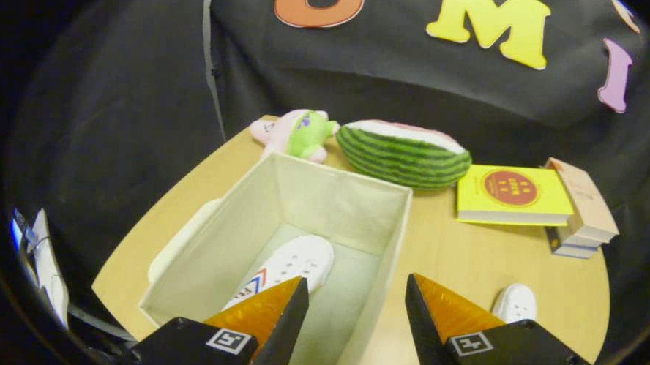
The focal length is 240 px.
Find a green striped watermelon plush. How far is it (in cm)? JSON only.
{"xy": [403, 154], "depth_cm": 42.4}
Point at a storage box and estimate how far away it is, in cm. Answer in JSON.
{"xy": [296, 198], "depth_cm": 31.6}
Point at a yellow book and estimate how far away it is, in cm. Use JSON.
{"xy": [508, 194], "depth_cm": 42.8}
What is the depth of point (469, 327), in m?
0.080
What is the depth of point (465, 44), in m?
0.475
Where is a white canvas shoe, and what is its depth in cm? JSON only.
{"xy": [514, 306], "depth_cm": 26.3}
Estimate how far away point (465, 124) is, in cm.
63.4
